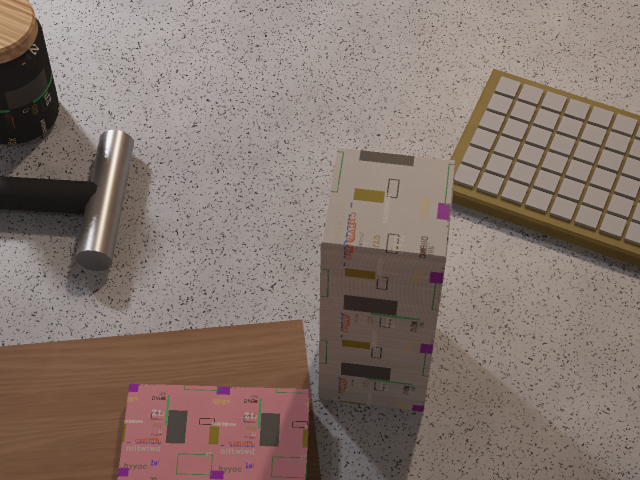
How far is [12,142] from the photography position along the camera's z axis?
1068 millimetres

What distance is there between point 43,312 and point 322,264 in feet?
0.881

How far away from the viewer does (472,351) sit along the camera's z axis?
976 mm

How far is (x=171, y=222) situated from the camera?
103.7 cm

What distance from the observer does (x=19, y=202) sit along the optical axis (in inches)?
40.31

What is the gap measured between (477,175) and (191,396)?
278 millimetres

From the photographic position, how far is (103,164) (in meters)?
1.034

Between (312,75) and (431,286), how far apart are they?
348mm

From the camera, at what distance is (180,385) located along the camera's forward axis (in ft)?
3.079

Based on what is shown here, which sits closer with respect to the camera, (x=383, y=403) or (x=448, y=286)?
(x=383, y=403)

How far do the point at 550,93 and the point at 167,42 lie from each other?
0.313 meters

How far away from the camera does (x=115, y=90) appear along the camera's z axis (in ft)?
3.639

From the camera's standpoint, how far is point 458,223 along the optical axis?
103.8cm

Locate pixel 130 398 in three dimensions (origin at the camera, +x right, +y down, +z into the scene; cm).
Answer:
(-12.7, 10.6, 93.3)

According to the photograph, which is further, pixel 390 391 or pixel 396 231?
pixel 390 391

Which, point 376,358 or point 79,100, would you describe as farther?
point 79,100

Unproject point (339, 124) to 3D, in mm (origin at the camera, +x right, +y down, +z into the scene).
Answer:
(15, -91, 1091)

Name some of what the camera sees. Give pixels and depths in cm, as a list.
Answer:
- hammer (82, 198): 102.0 cm
